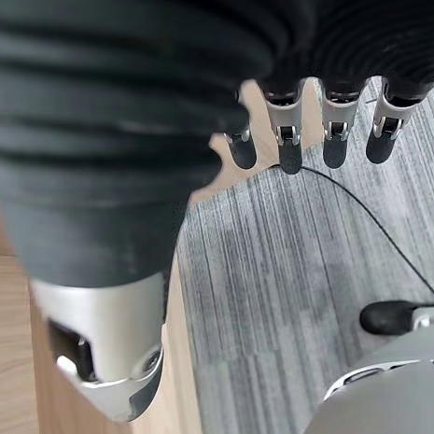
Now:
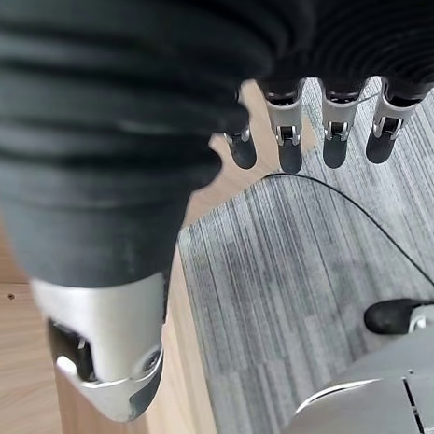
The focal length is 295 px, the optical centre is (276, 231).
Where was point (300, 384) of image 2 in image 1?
[290, 378]
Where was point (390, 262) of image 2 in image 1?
[389, 263]
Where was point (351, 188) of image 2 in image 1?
[356, 186]
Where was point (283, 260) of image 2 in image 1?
[281, 253]
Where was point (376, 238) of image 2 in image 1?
[377, 238]
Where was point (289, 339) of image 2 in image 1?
[282, 332]
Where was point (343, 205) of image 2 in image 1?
[346, 203]
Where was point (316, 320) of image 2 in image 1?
[311, 315]
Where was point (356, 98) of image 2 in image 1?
on the gripper
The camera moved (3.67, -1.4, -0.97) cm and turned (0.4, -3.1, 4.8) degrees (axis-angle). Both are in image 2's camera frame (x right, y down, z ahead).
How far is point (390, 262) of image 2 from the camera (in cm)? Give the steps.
Match in image 1: (389, 263)
Lens distortion: small
With the camera's turn undone = (389, 263) rotated by (-0.4, 3.1, -4.8) degrees = (410, 255)
Disparity in x = 410 - 390 = 20 px
Pixels from centre = 410 - 276 = 134 px
Depth = (focal length * move right - pixels from centre * move ahead) / disparity = (295 * 3.67 - 134 * (-0.97)) / 20 = (1082.65 - (-129.98)) / 20 = 1212.63 / 20 = 60.6 cm
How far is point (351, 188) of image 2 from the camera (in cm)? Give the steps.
Match in image 1: (356, 186)
Lens distortion: small
With the camera's turn undone = (356, 186) rotated by (-0.4, 3.1, -4.8) degrees = (369, 180)
Disparity in x = 369 - 351 = 18 px
Pixels from centre = 369 - 276 = 93 px
Depth = (focal length * move right - pixels from centre * move ahead) / disparity = (295 * 3.67 - 93 * (-0.97)) / 18 = (1082.65 - (-90.21)) / 18 = 1172.86 / 18 = 65.2 cm
